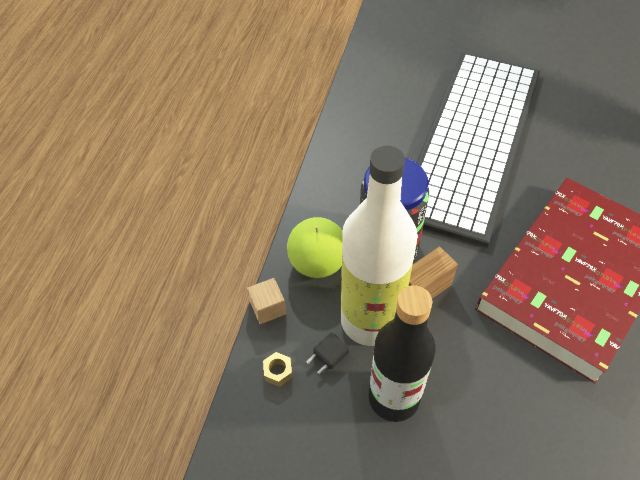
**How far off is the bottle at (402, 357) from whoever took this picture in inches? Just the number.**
24.1

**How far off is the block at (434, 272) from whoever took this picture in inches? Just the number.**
31.2

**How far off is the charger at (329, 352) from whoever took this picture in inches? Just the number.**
30.3

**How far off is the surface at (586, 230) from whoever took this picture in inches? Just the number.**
33.2

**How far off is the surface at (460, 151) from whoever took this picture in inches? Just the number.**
37.3

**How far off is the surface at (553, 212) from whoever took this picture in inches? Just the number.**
33.8

